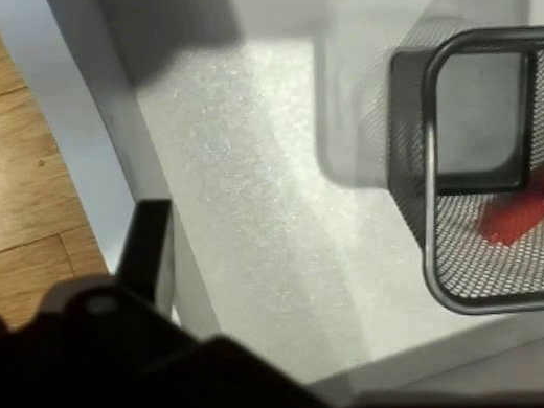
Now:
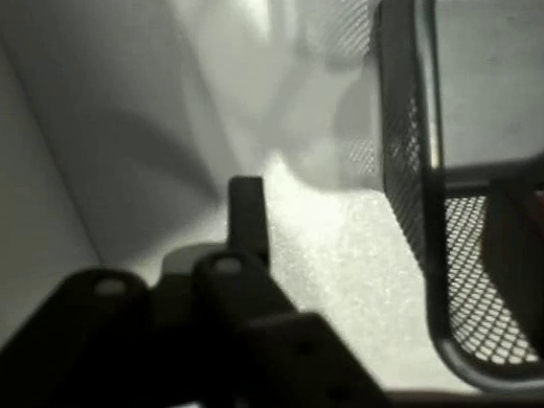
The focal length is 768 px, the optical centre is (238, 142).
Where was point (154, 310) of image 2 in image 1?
on the gripper
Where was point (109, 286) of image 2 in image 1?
on the gripper
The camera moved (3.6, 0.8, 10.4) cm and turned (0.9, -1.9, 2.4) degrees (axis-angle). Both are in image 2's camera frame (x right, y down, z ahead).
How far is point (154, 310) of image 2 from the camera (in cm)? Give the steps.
In image 1: it moves with the camera, so can't triangulate
Depth ≈ 12.1 cm
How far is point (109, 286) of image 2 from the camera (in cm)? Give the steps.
In image 1: it moves with the camera, so can't triangulate
Depth ≈ 11.7 cm
